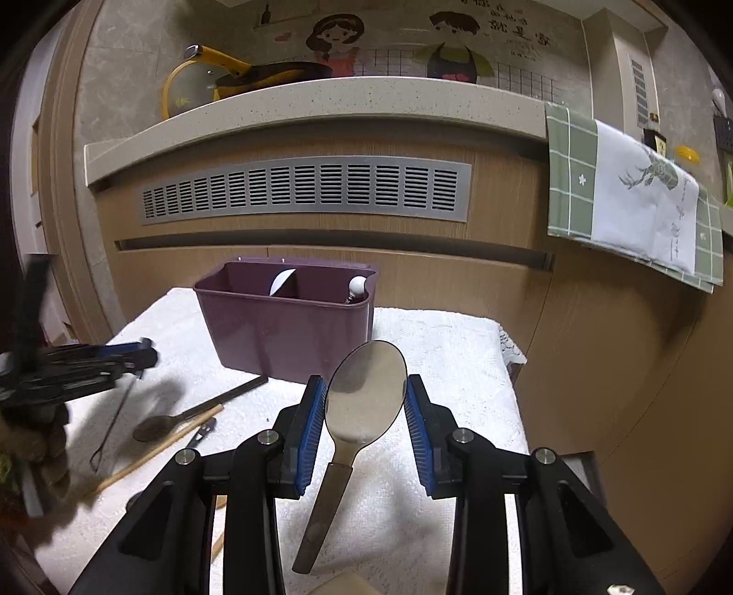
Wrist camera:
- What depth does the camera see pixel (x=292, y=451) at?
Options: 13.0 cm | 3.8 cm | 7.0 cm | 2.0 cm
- 7.0 cm
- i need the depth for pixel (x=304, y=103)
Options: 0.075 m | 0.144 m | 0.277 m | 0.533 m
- 0.277 m
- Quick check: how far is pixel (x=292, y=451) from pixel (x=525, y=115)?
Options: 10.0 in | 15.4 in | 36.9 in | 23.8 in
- 15.4 in
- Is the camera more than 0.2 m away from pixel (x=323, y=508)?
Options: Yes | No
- No
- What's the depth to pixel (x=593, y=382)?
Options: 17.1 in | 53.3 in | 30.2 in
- 17.1 in
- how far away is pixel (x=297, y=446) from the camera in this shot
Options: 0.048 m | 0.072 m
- 0.072 m
